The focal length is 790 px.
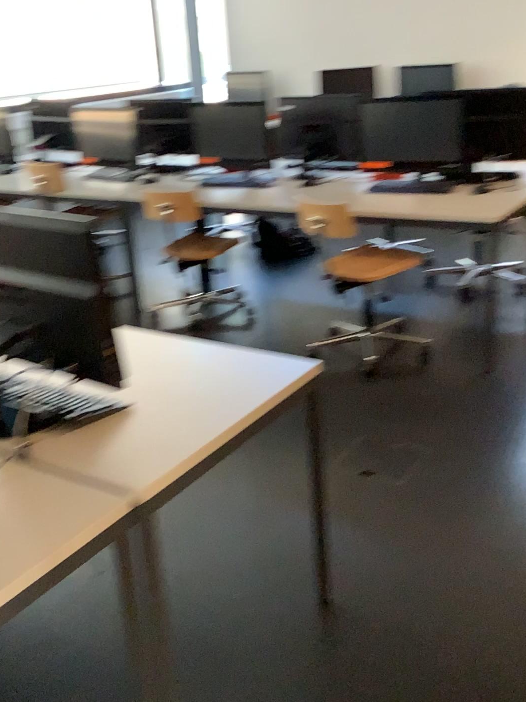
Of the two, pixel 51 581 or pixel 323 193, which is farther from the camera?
pixel 323 193

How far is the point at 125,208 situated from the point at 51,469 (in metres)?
2.92

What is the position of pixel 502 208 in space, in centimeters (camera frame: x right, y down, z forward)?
(111, -66, 366)

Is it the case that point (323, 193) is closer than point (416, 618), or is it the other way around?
point (416, 618)

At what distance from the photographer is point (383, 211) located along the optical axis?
362 cm

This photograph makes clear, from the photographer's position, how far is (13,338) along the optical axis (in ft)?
5.81

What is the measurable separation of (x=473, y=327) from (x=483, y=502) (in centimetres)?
161

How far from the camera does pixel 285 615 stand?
2.30m

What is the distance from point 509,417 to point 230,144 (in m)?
2.26

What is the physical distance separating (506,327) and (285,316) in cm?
123

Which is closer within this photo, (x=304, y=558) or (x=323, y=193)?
(x=304, y=558)

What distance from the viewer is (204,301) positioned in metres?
4.73

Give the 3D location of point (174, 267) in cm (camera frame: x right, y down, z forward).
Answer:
(-52, -49, 461)

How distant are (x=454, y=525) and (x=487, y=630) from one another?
490mm

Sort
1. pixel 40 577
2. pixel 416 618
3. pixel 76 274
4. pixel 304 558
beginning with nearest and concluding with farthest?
pixel 40 577
pixel 76 274
pixel 416 618
pixel 304 558

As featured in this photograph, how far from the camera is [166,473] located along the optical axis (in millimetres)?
1619

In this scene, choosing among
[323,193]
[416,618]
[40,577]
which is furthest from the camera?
[323,193]

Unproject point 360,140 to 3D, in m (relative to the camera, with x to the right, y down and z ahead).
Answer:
(0.52, -1.12, 4.18)

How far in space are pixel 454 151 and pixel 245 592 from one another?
2654mm

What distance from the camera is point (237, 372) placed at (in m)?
2.09

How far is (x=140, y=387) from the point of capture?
204 cm

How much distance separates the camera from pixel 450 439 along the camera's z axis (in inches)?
126

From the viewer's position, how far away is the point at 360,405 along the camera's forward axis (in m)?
3.55
